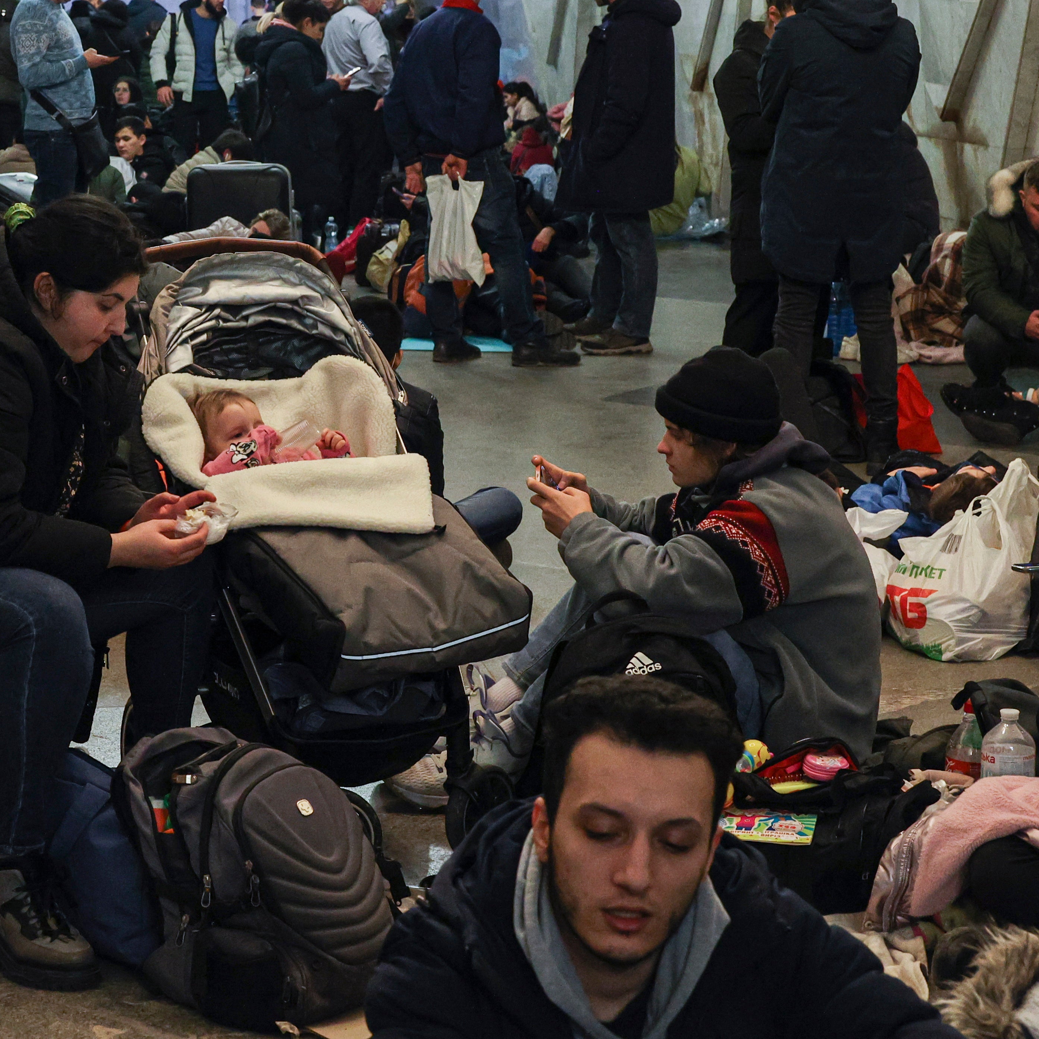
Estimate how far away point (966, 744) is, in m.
3.537
